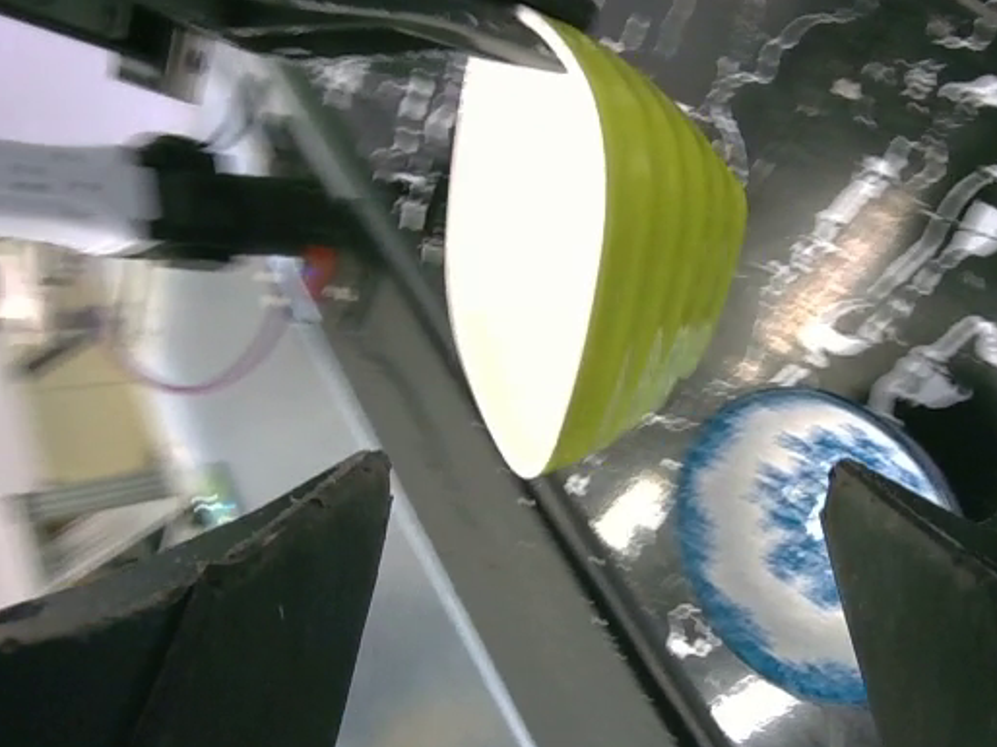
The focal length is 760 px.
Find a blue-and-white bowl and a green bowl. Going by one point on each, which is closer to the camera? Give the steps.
Blue-and-white bowl: pixel (751, 493), depth ≈ 31.1 cm
Green bowl: pixel (596, 212), depth ≈ 13.9 cm
Depths: 13.9 < 31.1
Answer: green bowl
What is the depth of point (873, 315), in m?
0.308
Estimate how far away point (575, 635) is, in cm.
45.3
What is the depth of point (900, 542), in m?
0.110
